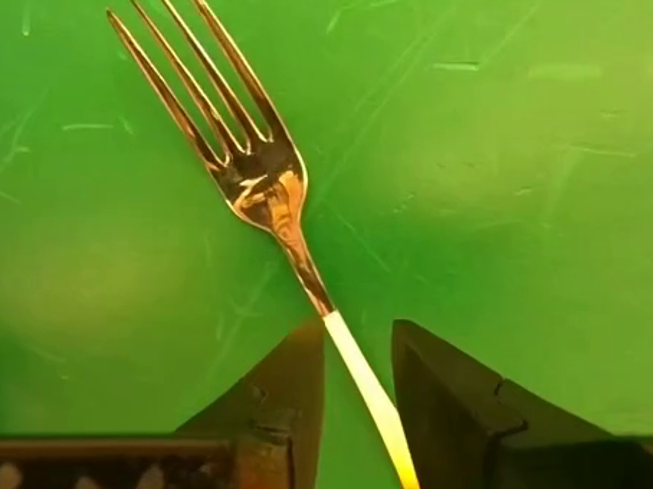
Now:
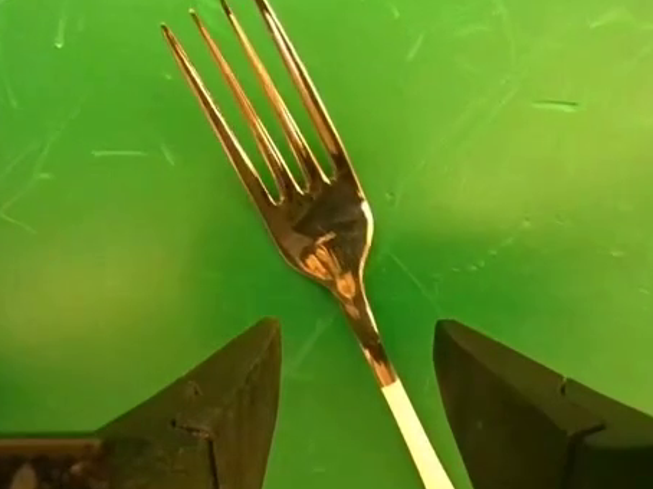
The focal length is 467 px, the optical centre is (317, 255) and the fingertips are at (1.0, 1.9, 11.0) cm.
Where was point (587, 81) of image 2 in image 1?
[484, 42]
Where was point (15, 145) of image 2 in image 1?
out of view
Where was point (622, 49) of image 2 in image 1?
[512, 13]
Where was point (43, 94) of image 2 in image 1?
[16, 77]
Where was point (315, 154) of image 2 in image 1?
[253, 118]
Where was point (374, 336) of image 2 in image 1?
[313, 273]
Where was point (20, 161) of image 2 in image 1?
out of view
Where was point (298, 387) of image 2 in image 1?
[254, 324]
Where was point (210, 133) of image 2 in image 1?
[160, 104]
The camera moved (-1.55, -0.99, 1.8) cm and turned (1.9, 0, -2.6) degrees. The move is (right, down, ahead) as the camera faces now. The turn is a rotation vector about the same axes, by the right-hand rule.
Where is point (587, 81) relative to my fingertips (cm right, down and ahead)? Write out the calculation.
Match in image 1: (484, 42)
Lens distortion: small
Without the rotation = (484, 42) rotated by (-1.9, 0, 2.6) degrees = (491, 68)
Parallax in x = 491 - 587 = -96 px
Pixels from centre = 491 - 317 = 174 px
Depth = (focal length * move right - pixels from centre * move ahead) / parallax = (467 * (-1.55) - 174 * 1.8) / (-96) = (-723.85 - 313.2) / (-96) = -1037.05 / (-96) = 10.8 cm
Right of the camera = (x - centre x) * depth / focal length = (587 - 317) * 10.8 / 467 = 6.2 cm
Down from the camera = (y - centre y) * depth / focal length = (81 - 255) * 10.8 / 467 = -4.0 cm
From the fingertips = (right, down, depth) - fingertips = (6.2, -4.0, 10.8) - (1.0, 1.9, 11.0) = (5.2, -5.9, -0.2) cm
Between the fingers? no
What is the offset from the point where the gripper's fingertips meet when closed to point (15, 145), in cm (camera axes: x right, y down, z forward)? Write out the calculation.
Match in image 1: out of view, so can't triangulate
Depth by eye: about 11.7 cm
Right of the camera = (x - centre x) * depth / focal length = (15 - 317) * 11.7 / 467 = -7.6 cm
Down from the camera = (y - centre y) * depth / focal length = (145 - 255) * 11.7 / 467 = -2.8 cm
From the fingertips = (right, down, depth) - fingertips = (-7.6, -2.8, 11.7) - (1.0, 1.9, 11.0) = (-8.6, -4.7, 0.7) cm
Between the fingers? no
